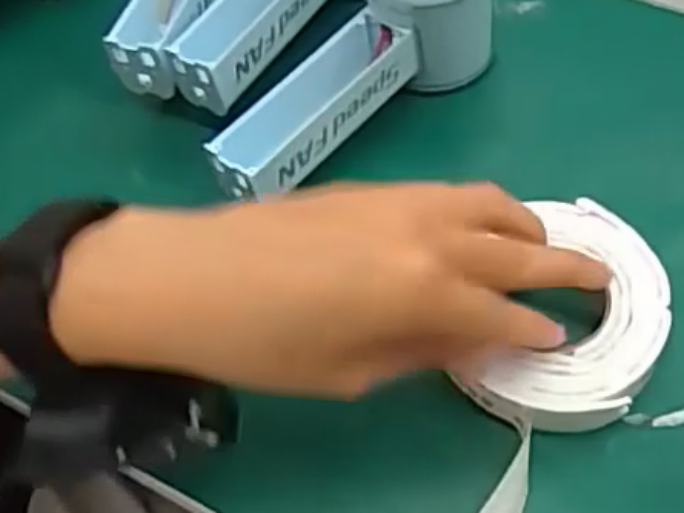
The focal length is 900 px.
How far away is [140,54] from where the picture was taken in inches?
15.44

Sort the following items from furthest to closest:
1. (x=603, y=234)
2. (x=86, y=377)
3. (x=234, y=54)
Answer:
(x=234, y=54), (x=603, y=234), (x=86, y=377)

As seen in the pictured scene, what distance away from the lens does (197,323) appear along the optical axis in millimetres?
262

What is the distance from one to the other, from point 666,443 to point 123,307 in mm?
187

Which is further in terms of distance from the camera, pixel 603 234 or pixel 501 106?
pixel 501 106

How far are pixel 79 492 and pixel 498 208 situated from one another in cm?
30.0

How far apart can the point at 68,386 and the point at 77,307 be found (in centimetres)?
3.3

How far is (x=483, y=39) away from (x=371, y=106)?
0.059m

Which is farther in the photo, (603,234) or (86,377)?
(603,234)

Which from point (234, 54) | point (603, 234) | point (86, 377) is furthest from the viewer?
point (234, 54)

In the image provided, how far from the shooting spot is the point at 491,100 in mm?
407

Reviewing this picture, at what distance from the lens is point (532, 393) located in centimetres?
30.1

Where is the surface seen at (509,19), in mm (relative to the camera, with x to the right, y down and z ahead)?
(81, -114, 425)

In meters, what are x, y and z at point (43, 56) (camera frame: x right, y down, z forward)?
(-0.146, -0.099, 0.455)

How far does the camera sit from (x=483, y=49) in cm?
39.3

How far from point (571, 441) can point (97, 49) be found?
0.293 m

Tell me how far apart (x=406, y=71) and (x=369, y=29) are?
0.082 feet

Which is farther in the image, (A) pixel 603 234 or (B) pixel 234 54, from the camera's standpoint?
(B) pixel 234 54

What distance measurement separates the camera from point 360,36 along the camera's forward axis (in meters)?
0.389

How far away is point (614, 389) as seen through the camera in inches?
11.72

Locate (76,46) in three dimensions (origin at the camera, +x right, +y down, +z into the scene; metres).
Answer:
(-0.129, -0.103, 0.450)

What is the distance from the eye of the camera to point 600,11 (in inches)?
16.57

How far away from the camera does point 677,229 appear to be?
349 mm
